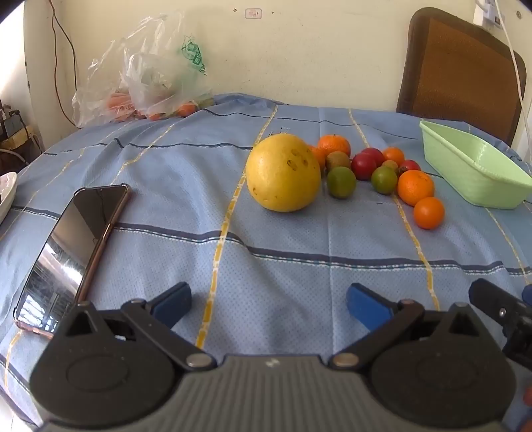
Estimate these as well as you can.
Input: 40 mm: is the large yellow citrus fruit wider than that?
Output: Yep
Input: Depth comparison between the blue cloth and the small orange at (414,185): which is farther?
Output: small orange
